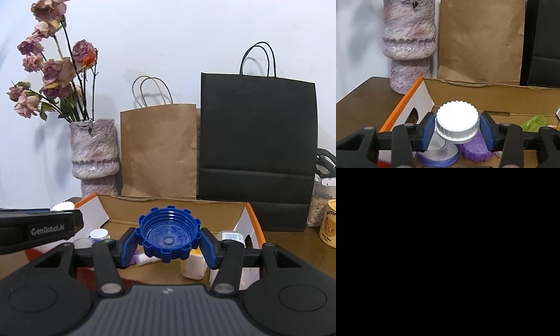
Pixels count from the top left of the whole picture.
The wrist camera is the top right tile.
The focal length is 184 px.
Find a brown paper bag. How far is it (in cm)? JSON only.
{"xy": [481, 35], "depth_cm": 41.0}
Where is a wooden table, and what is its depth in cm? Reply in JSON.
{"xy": [356, 104], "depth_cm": 37.0}
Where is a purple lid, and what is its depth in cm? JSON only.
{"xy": [475, 147], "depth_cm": 25.1}
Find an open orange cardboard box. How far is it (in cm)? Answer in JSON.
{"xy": [498, 96], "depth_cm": 36.7}
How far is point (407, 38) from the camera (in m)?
0.369
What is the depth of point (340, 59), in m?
0.558
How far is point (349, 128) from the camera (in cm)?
28.8
